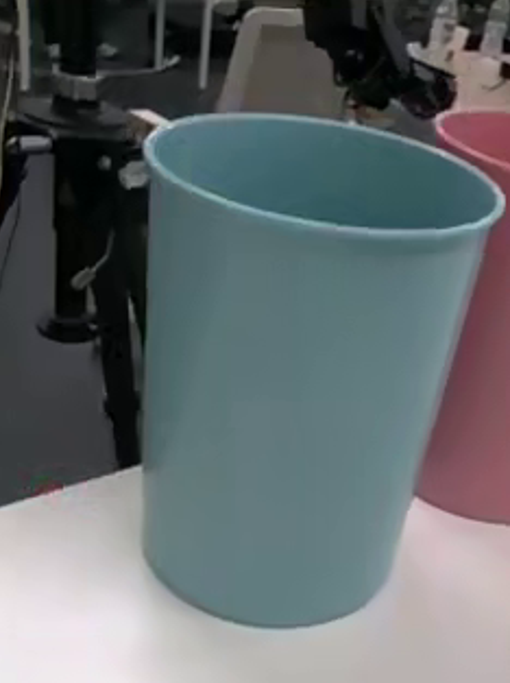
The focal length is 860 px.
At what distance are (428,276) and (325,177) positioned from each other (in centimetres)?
14.1

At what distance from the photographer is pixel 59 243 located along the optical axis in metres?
0.849

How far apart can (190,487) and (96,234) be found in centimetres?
46.6

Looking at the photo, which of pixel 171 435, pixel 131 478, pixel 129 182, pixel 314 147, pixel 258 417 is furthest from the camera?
pixel 129 182

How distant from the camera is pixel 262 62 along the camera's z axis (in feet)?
6.139

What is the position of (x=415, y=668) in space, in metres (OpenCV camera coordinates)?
(0.081, 0.166, 0.417)

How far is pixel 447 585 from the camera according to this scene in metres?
0.476

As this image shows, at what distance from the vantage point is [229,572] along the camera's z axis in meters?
0.422

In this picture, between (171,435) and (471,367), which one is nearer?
(171,435)

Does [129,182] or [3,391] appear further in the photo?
[3,391]

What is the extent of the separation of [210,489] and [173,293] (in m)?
0.096

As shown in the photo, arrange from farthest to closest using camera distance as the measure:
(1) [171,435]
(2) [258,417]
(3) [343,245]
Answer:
1. (1) [171,435]
2. (2) [258,417]
3. (3) [343,245]

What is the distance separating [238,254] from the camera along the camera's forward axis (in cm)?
34.1

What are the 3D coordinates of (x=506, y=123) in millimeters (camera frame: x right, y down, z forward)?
(163, -141, 559)

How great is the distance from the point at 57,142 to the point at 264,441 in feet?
1.533

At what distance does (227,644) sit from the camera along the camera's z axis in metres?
0.423

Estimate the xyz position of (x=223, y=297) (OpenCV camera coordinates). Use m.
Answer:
(-0.012, -0.017, 0.353)

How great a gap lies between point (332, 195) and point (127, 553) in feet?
0.747

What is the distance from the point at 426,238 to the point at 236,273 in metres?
0.076

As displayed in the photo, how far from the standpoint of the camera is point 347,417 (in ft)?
1.215

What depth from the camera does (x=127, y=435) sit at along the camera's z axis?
3.480ft

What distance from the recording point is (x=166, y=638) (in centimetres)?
42.5

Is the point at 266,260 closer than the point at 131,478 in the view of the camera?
Yes
